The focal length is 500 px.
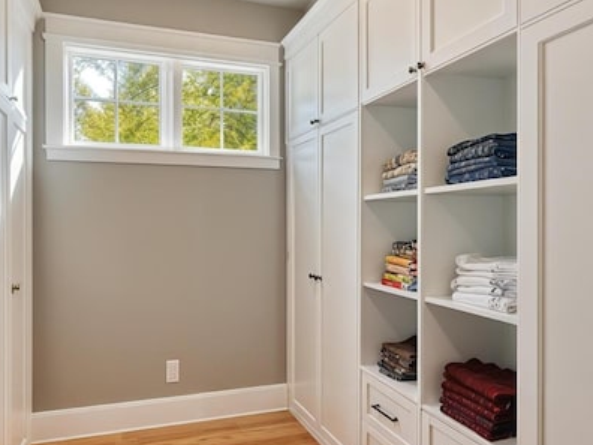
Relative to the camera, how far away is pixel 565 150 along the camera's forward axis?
1.26 metres

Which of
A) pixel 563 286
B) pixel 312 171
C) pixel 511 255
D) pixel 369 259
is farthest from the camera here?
pixel 312 171

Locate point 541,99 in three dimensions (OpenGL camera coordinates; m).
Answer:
(0.65, 0.33, -1.32)

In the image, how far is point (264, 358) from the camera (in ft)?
10.8

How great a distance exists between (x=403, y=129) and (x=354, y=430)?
1457 millimetres

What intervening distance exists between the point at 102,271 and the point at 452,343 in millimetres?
2056

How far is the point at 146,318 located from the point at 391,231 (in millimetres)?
1627

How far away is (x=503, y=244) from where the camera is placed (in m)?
1.96

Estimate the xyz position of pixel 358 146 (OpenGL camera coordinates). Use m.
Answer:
(0.29, 0.35, -2.33)

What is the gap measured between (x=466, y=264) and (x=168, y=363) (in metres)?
2.05

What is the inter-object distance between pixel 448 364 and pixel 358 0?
5.41 ft

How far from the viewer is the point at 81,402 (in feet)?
9.63

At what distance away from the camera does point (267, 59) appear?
3.32 meters

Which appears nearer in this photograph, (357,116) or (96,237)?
(357,116)

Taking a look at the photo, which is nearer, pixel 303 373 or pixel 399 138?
pixel 399 138

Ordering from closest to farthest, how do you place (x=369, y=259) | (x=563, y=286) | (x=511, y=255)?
(x=563, y=286)
(x=511, y=255)
(x=369, y=259)

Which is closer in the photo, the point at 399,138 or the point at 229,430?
the point at 399,138

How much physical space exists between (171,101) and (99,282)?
1196mm

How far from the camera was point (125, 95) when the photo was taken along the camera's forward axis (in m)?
3.13

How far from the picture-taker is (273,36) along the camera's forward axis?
11.1 ft

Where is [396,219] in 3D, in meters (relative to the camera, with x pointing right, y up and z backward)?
(0.47, 0.01, -2.36)

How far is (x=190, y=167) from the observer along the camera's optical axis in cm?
315

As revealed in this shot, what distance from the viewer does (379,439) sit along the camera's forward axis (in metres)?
2.16
